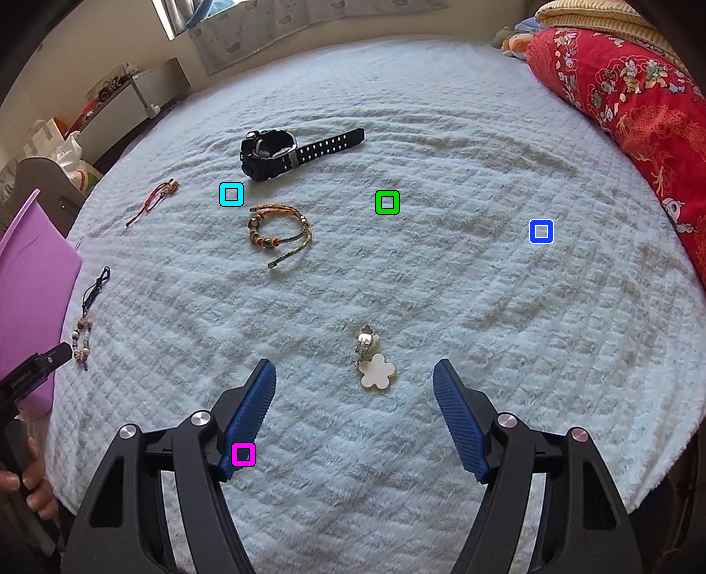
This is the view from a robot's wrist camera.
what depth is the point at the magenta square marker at ~73 millimeters.
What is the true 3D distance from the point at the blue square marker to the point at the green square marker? ~127 millimeters.
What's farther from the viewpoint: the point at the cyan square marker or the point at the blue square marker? The point at the cyan square marker.
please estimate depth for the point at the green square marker ~208 millimeters.
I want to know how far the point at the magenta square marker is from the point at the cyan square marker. ~268 millimeters.
